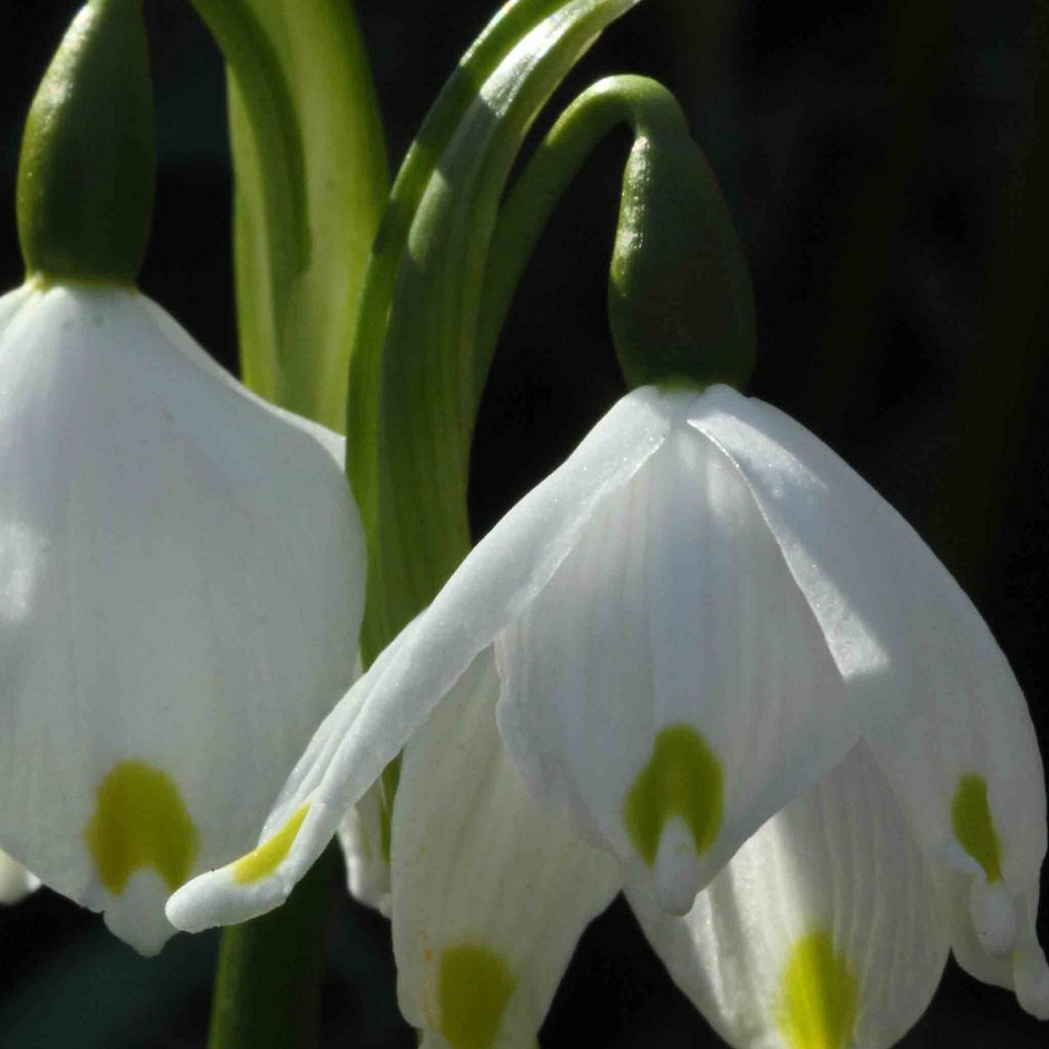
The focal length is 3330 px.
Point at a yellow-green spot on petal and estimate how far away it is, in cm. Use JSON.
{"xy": [818, 1003], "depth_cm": 11.6}
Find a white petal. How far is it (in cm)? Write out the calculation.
Pixel: (117, 599)
Opposite edges: (93, 293), (145, 950)
Size in the image = √((145 - 93)² + (950 - 293)²) = 659 px
Actual size ≈ 2.2 cm
Distance from the camera = focal length · actual size / size in the image = 3330 · 2.2 / 659 = 11.1 cm
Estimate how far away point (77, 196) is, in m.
0.119
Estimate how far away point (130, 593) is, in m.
0.109
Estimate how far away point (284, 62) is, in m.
0.129
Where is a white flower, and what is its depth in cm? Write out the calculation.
Pixel: (683, 763)
Opposite edges: (168, 910), (1029, 733)
Size in the image = √((1029 - 168)² + (910 - 733)²) = 879 px
Actual size ≈ 2.8 cm
Distance from the camera = focal length · actual size / size in the image = 3330 · 2.8 / 879 = 10.6 cm
